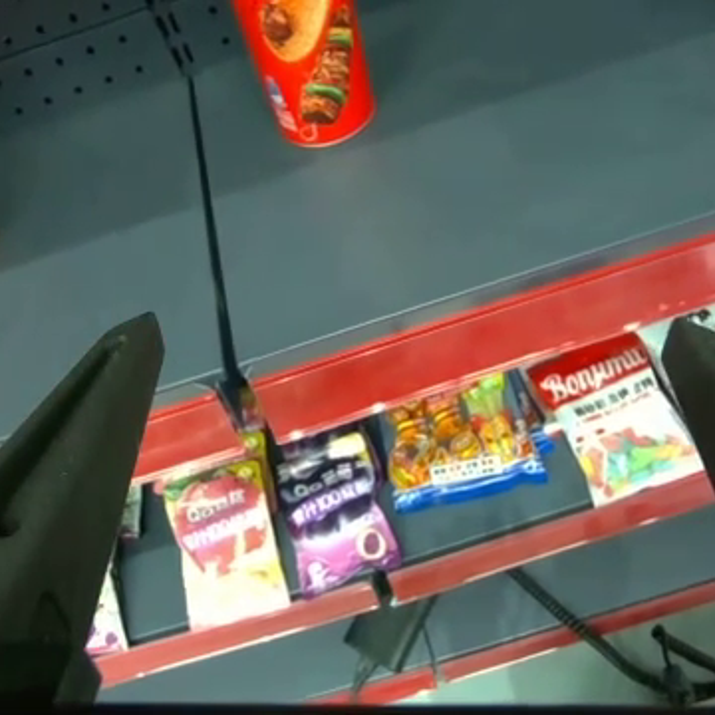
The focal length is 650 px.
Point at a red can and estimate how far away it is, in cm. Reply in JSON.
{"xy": [300, 32], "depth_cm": 34.8}
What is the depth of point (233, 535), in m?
0.693
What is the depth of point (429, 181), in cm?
37.4
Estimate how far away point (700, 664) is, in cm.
98.3
